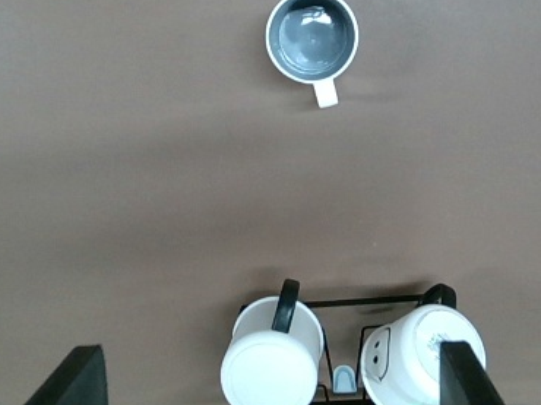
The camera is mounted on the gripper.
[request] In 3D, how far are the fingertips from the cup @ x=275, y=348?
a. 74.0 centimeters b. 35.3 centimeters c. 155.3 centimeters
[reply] b
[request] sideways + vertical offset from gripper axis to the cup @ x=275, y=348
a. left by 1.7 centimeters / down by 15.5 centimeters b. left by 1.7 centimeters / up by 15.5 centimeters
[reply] a
